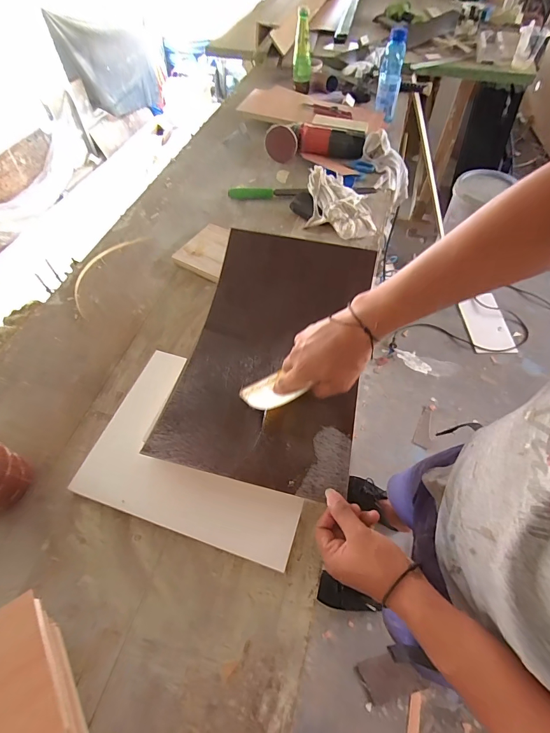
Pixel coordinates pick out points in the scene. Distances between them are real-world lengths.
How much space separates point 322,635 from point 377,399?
829 mm

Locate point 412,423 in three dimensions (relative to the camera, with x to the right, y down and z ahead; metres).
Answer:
(0.546, 0.226, 1.410)

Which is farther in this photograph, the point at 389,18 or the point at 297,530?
the point at 389,18

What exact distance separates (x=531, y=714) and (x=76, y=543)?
1.594 feet

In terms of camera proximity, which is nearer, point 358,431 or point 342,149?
point 342,149

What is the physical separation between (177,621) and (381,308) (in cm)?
41.8

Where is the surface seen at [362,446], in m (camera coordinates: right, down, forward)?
(0.331, 0.305, 1.346)

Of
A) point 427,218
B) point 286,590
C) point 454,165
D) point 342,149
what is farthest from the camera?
point 454,165

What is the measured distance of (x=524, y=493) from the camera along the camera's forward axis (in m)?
0.25

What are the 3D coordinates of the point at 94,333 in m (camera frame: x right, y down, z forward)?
(-0.329, -0.061, 0.649)

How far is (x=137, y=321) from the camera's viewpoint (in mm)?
667

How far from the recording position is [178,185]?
93.0 cm

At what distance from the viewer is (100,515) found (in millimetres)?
472

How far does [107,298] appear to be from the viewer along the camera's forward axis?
2.257 ft

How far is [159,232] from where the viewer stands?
2.634 ft

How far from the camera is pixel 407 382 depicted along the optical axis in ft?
4.92

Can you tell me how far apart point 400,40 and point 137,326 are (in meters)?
0.97

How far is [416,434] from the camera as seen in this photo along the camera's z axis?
53.32 inches

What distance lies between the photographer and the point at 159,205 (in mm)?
860

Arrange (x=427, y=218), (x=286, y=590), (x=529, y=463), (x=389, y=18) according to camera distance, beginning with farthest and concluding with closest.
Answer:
(x=427, y=218), (x=389, y=18), (x=286, y=590), (x=529, y=463)

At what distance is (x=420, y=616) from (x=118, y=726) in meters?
0.33

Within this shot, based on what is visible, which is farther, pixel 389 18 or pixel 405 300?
pixel 389 18

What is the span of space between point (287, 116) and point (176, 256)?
24.73 inches
